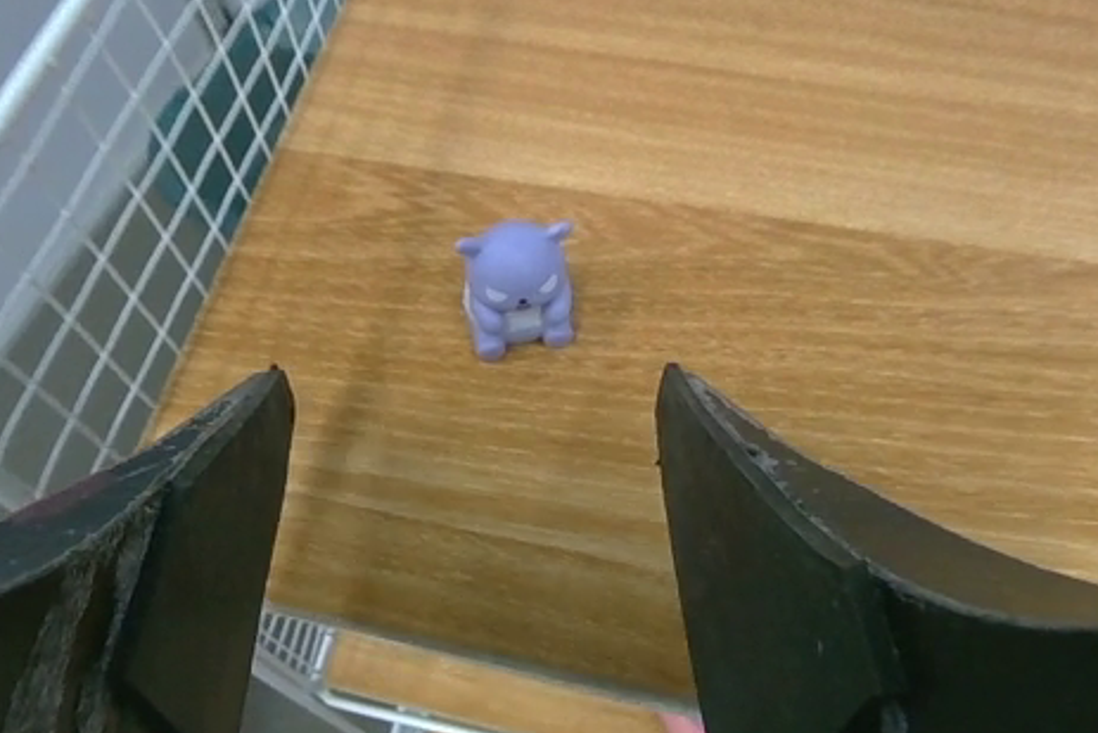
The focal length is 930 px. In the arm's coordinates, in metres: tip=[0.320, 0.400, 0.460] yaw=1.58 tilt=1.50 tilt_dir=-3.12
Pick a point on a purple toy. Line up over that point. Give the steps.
Purple toy: pixel (515, 297)
Where the gripper would land: (488, 452)
Gap right in the picture ≈ 0.007 m
Gap up in the picture ≈ 0.021 m
Picture right, in the arm's axes = (cos(yaw), sin(yaw)) = (cos(1.58), sin(1.58)) = (-0.009, 1.000)
Picture up, in the arm's axes = (-sin(yaw), cos(yaw)) = (-1.000, -0.009)
Move = gap right * picture right + gap up * picture up = 0.007 * (-0.009, 1.000) + 0.021 * (-1.000, -0.009) = (-0.021, 0.007) m
Target = tip + move = (0.320, 0.400) + (-0.021, 0.007) = (0.299, 0.407) m
Length of the move = sqrt((-0.021)^2 + 0.007^2) = 0.022 m
Lined up before the move (within 0.02 m)? 0.022 >= 0.02, so no
